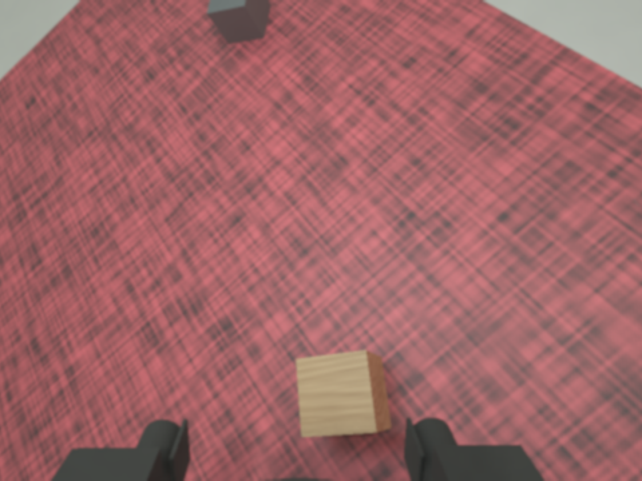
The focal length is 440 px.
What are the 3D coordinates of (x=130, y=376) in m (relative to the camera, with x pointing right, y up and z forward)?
(-0.134, -0.095, 0.304)

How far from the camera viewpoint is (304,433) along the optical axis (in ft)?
0.711

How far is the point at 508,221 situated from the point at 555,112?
0.236 feet

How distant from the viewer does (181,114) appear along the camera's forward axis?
371 millimetres

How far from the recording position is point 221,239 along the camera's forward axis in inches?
12.42

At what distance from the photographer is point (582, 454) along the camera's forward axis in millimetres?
211

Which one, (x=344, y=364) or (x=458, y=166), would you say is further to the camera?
(x=458, y=166)

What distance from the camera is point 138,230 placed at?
1.131 feet

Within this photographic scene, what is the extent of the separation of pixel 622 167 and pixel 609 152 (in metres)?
0.011

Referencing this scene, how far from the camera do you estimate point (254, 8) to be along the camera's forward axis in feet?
1.150

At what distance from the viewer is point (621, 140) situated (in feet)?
0.820

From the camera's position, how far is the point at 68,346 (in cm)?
33.0

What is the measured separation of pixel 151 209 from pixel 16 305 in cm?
14.7

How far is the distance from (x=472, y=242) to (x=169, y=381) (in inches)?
8.39

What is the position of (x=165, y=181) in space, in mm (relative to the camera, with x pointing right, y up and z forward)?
(-126, 48, 352)
